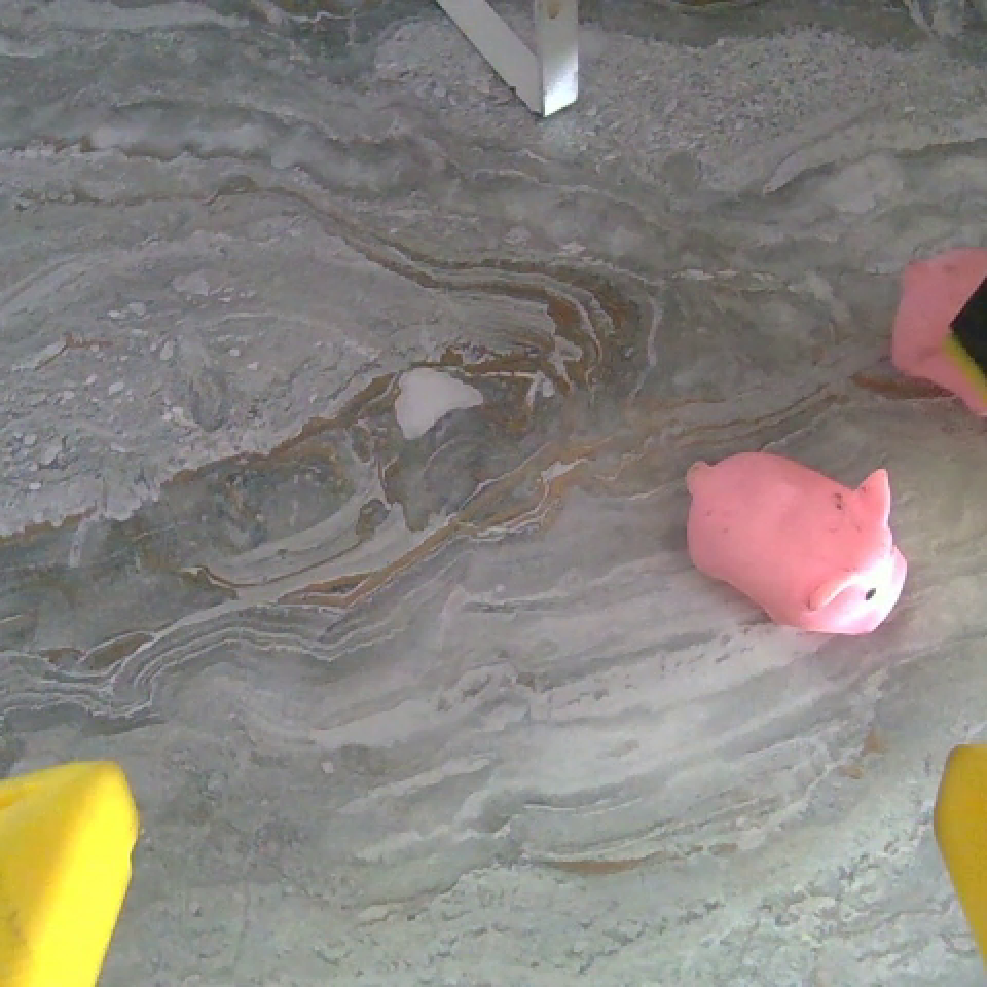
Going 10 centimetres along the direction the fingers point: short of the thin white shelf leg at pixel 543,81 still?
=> yes
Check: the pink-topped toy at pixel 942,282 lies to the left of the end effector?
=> no
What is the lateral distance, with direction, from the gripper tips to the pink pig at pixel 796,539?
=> I'd say 5.4 centimetres right.
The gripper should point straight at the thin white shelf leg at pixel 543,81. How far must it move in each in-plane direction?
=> You'd go 0.4 centimetres right and 7.9 centimetres up.
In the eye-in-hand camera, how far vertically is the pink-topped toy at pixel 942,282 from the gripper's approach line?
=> 3.8 centimetres up in the wrist view.
